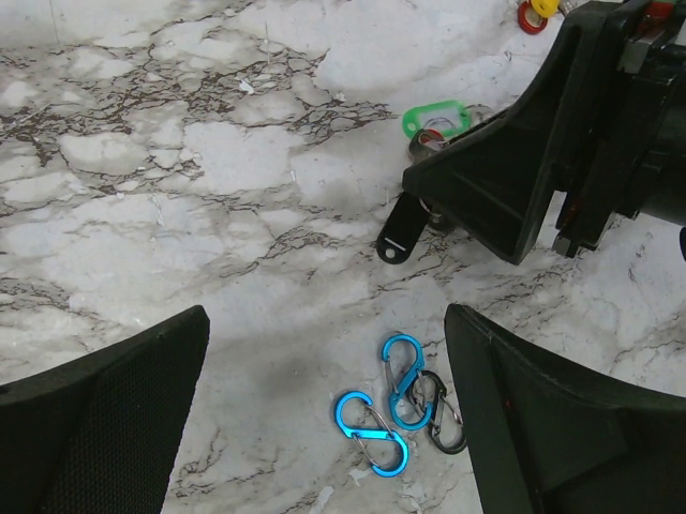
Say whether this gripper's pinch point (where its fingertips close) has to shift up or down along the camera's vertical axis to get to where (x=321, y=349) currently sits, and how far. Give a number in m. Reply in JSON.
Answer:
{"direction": "down", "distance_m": 0.029}

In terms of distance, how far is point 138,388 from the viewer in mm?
98

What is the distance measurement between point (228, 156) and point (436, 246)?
131mm

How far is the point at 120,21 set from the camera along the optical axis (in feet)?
0.737

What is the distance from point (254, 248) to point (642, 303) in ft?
0.881

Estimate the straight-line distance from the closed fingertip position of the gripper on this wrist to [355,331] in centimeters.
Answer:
8.8

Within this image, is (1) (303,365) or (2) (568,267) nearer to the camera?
(1) (303,365)

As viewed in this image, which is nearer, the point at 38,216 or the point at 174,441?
the point at 174,441

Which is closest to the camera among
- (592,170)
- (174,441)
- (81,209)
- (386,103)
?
(174,441)

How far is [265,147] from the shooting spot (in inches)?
9.29

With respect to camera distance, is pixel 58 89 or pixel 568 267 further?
pixel 568 267

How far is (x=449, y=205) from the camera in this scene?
0.700ft

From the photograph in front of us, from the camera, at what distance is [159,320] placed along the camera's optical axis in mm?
208

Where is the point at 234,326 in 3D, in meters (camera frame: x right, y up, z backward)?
(-0.058, -0.033, -0.218)

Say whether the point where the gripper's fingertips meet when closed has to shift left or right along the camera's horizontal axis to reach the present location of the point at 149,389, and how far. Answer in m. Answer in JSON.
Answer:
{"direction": "left", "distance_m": 0.042}

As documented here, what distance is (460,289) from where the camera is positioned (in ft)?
0.839

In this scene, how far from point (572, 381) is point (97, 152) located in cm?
23.0

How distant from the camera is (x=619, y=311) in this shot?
28.6cm

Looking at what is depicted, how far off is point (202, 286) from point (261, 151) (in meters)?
0.081

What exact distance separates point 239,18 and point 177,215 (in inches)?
4.85

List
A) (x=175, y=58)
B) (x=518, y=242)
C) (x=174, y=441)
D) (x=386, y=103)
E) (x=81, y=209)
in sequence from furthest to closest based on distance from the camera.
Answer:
1. (x=386, y=103)
2. (x=175, y=58)
3. (x=81, y=209)
4. (x=518, y=242)
5. (x=174, y=441)

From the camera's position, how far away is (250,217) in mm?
228

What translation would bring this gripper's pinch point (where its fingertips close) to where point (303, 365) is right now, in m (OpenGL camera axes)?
(-0.016, -0.036, -0.075)

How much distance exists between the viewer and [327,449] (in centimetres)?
22.1

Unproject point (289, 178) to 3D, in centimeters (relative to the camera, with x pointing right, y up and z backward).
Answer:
(-3.2, 4.8, -23.7)

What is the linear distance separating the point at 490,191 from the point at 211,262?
0.469 feet

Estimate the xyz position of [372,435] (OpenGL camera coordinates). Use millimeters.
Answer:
(14, -92, -224)
